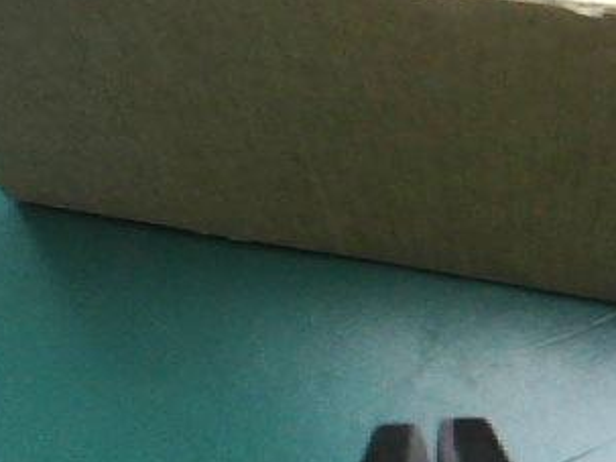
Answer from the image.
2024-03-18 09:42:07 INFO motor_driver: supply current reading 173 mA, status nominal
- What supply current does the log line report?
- The log line reports a supply current of 173 mA.
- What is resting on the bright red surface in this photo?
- The surface is teal green rather than red, and a brown, cardboard-like object rests on it.
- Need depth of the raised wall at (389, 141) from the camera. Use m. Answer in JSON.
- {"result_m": 0.184}
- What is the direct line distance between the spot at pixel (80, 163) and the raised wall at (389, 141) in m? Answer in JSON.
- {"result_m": 0.081}
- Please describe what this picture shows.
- The picture shows a close view of the plain brown side of a box-like object on a smooth teal surface, with two dark gripper tips at the bottom edge.
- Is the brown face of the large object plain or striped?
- Plain
